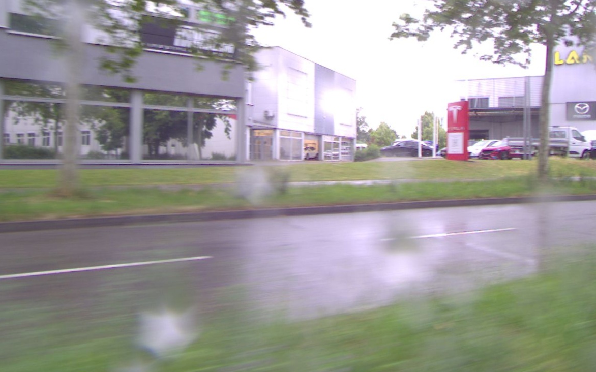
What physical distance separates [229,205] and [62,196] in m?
3.38

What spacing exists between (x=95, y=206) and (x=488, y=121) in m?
59.7

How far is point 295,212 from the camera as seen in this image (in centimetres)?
1074

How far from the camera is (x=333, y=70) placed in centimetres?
6032

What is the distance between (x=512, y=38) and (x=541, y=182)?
8.14 meters

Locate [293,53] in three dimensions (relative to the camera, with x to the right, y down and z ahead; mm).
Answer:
(-488, -13029, 50257)

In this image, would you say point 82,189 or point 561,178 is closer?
point 82,189

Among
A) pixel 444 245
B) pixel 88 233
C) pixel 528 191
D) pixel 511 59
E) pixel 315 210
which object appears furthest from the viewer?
pixel 511 59

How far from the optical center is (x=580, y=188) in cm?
1563

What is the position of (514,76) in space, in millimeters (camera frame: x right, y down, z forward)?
(26641, -12941, 60147)

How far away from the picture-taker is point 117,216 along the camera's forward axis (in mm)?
9219

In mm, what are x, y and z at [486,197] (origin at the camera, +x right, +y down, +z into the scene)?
(5140, 295, 13578)

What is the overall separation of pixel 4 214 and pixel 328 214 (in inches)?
242

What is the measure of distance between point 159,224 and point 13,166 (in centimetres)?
1207

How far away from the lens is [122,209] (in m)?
9.50

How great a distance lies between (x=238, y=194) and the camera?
38.6ft

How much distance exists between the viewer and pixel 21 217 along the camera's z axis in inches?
342

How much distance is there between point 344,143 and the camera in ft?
214

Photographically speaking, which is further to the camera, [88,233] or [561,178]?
[561,178]

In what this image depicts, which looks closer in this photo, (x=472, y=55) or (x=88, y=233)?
(x=88, y=233)

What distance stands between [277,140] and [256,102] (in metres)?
4.06

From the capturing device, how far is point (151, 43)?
68.7 feet

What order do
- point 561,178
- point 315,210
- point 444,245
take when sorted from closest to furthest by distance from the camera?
1. point 444,245
2. point 315,210
3. point 561,178
